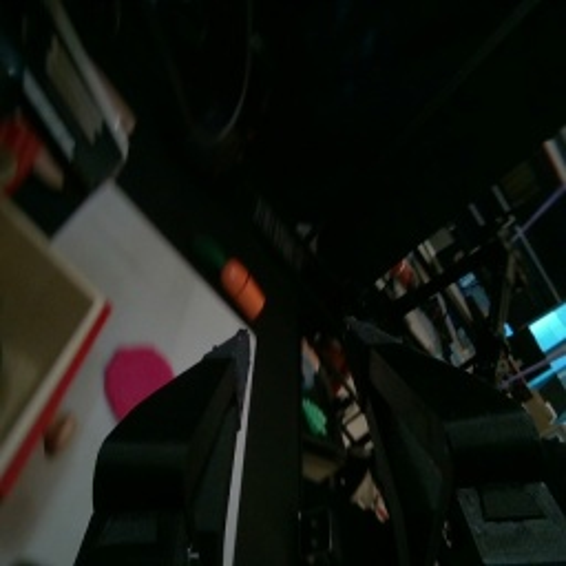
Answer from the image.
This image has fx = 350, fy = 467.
1. Where along the depth axis is the point at (224, 430), counting from the camera?
1. 11.0 cm
2. 22.6 cm
3. 15.8 cm
4. 32.5 cm
1.
2. distance from camera to the point at (264, 516)?
1. 66.5 cm
2. 38.1 cm
2.
3. From where this photo was taken, how far away is the point at (268, 447)?
1. 94.1 cm
2. 43.1 cm
3. 205.2 cm
4. 19.8 cm
2.
4. I need to know which is nearer the camera, the point at (536, 531) or the point at (151, 122).
1. the point at (536, 531)
2. the point at (151, 122)
1.
5. is the point at (195, 390) further away than 20 cm from cam
1. No
2. Yes
1.
6. what is distance of the point at (211, 310) to the camera
1. 76.0 cm
2. 45.4 cm
3. 127.2 cm
4. 213.0 cm
2.
